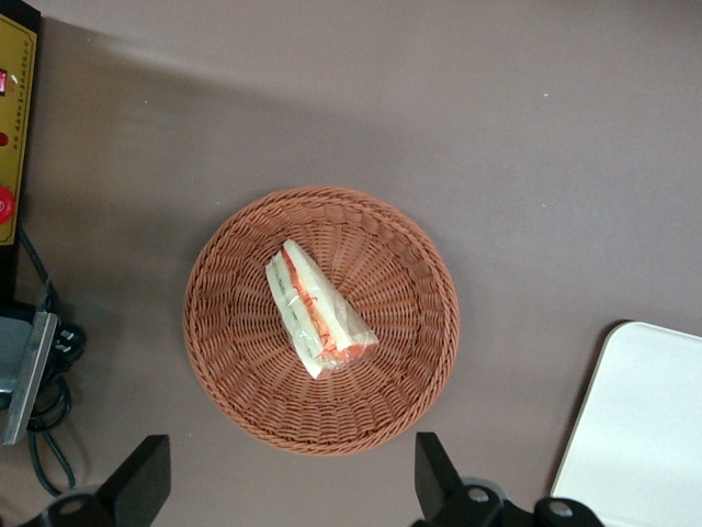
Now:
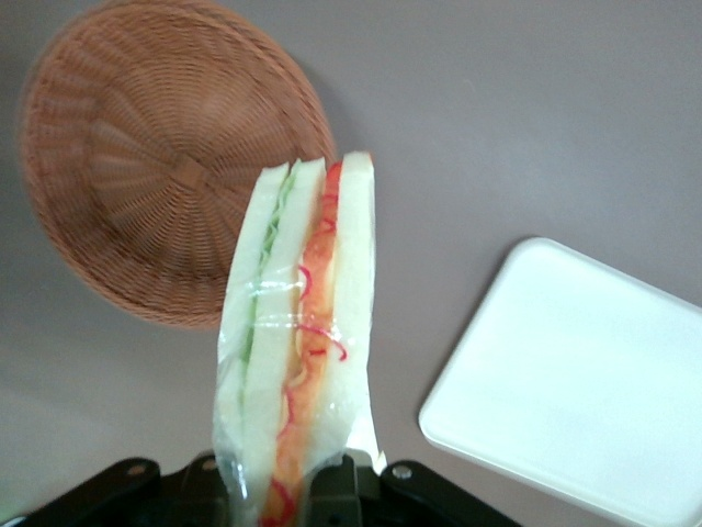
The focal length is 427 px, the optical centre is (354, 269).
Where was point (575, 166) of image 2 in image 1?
[646, 257]
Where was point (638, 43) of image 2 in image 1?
[677, 155]
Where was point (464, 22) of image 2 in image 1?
[533, 161]
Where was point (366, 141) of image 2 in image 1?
[466, 265]
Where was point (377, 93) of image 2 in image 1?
[471, 226]
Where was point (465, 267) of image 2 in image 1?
[568, 356]
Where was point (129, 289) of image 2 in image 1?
[279, 428]
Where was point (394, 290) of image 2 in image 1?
[508, 387]
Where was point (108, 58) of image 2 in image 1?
[250, 237]
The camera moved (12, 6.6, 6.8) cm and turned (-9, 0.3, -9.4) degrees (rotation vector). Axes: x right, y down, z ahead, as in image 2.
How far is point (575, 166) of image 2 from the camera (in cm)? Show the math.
Same point in image 1: (646, 257)
Lens distortion: small
Corrected for the turn = (646, 257) rotated by (9, -0.3, 9.4) degrees = (649, 238)
Parallax in x = 649 - 575 = 74 px
Pixels from centre = 649 - 354 = 295 px
Depth = (focal length * move right - pixels from centre * move ahead) / parallax = (427 * 12 - 295 * 6.8) / 74 = (5124 - 2006) / 74 = 3118 / 74 = 42.1 cm
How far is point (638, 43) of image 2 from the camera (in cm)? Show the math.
Same point in image 1: (677, 155)
Lens distortion: small
Corrected for the turn = (677, 155) rotated by (9, -0.3, 9.4) degrees = (709, 138)
Parallax in y = 138 - 43 = 95 px
Pixels from centre = 138 - 269 = -131 px
Depth = (focal length * move down - pixels from centre * move ahead) / parallax = (427 * 6.6 - (-131) * 6.8) / 95 = (2818.2 - (-890.8)) / 95 = 3709 / 95 = 39.0 cm
